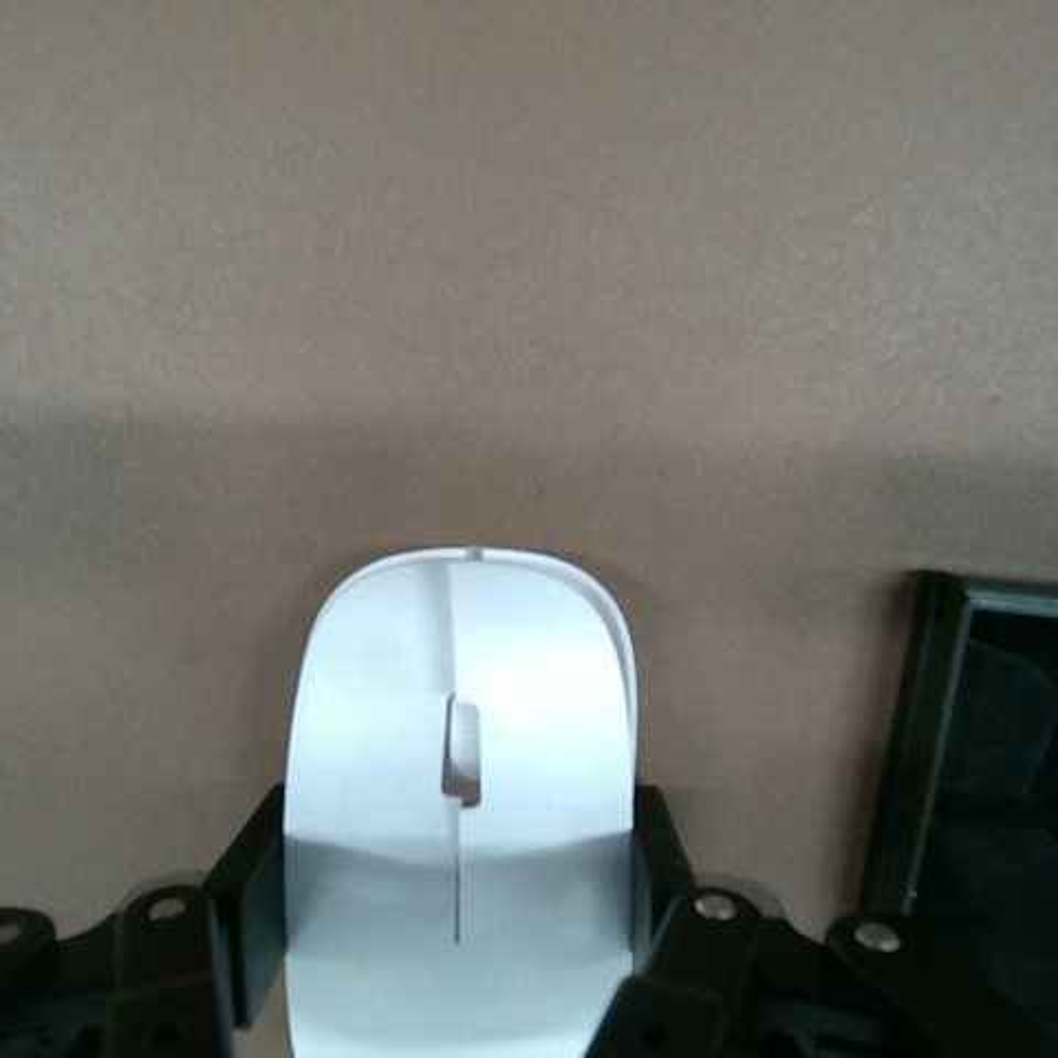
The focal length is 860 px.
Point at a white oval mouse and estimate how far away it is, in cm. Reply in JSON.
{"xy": [459, 765], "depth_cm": 13.3}
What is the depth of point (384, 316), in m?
0.140
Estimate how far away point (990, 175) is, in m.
0.137
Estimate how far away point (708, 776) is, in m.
0.151
